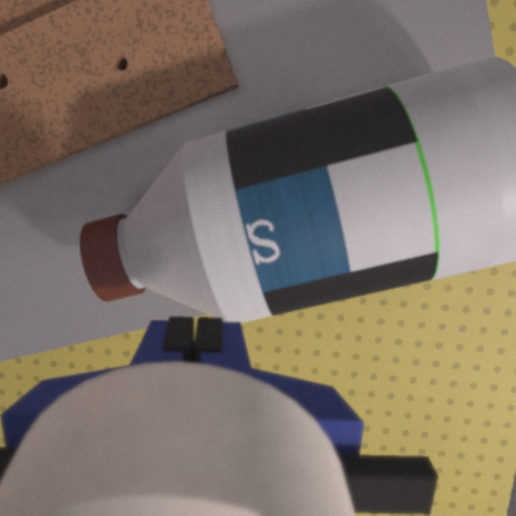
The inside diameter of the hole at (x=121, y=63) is 0.005 m.
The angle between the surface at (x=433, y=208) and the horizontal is 6°.
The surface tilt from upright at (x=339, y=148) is 55°.
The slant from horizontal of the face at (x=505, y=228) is 27°.
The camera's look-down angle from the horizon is 77°.
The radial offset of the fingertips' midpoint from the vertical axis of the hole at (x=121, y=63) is 0.092 m.
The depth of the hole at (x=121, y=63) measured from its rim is 0.008 m.
